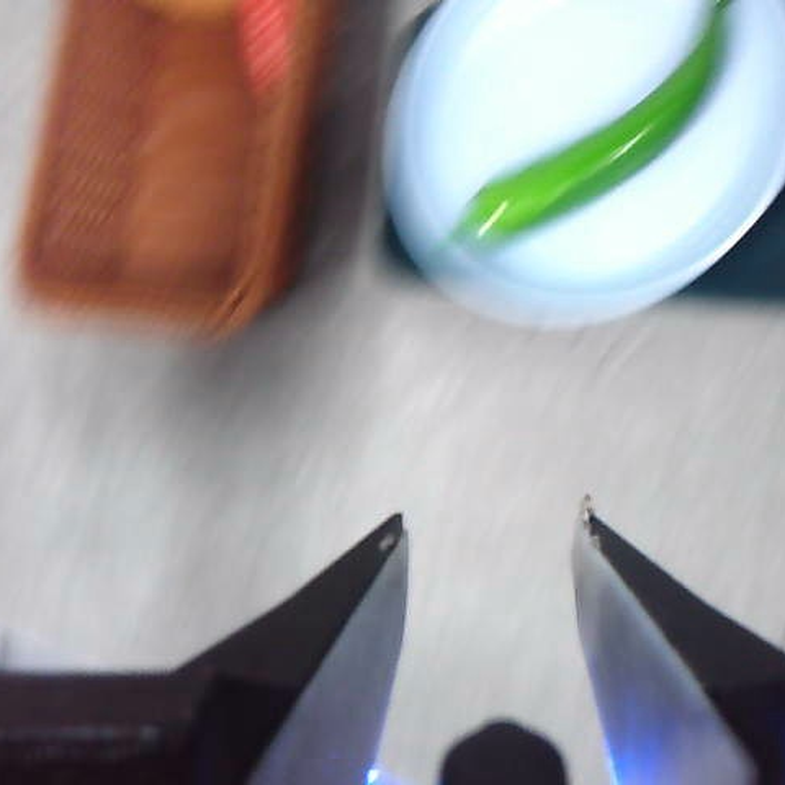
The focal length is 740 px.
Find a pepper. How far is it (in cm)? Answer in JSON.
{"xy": [602, 151], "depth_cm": 33.3}
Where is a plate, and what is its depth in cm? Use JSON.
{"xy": [741, 229], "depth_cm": 31.2}
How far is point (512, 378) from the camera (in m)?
0.375
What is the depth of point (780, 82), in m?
0.316
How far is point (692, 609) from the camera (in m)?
0.095
